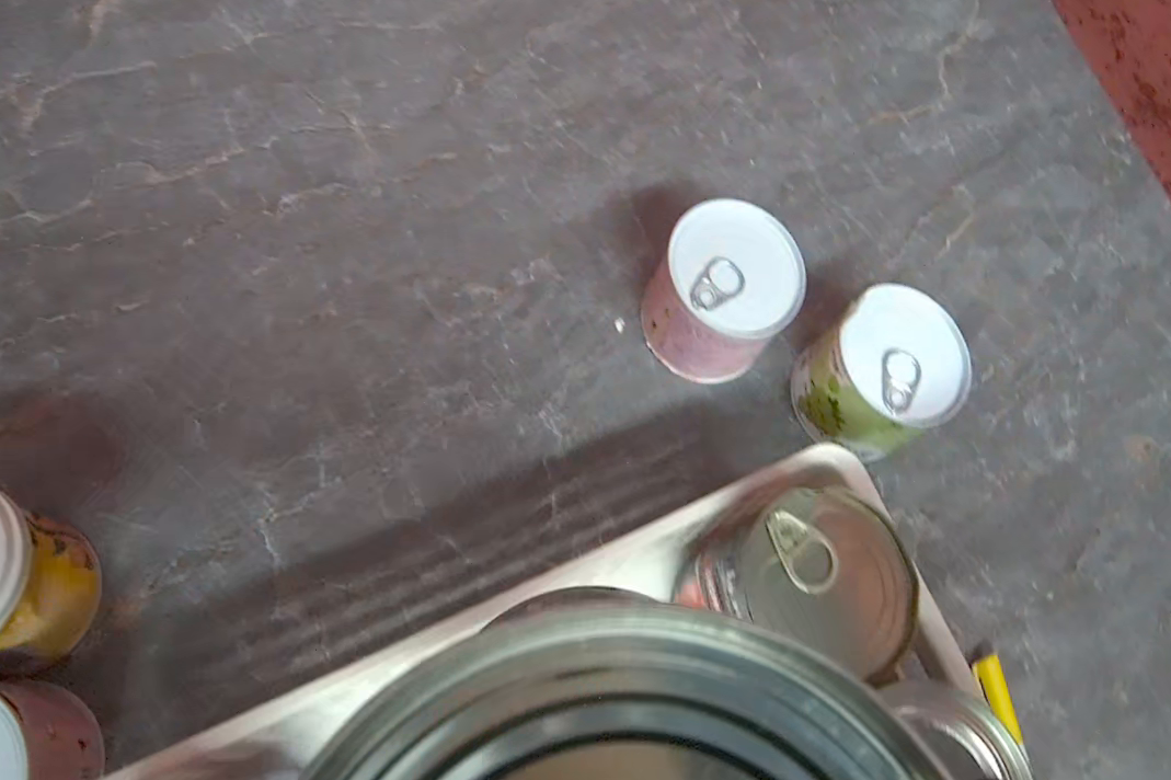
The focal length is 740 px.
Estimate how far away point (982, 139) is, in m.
0.540
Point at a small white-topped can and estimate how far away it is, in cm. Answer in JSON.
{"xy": [883, 379], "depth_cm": 38.4}
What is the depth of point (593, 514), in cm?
39.0
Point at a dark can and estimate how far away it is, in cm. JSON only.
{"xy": [802, 566], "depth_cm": 28.9}
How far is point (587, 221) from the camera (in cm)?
44.9
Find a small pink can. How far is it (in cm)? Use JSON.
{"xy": [730, 279], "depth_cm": 38.5}
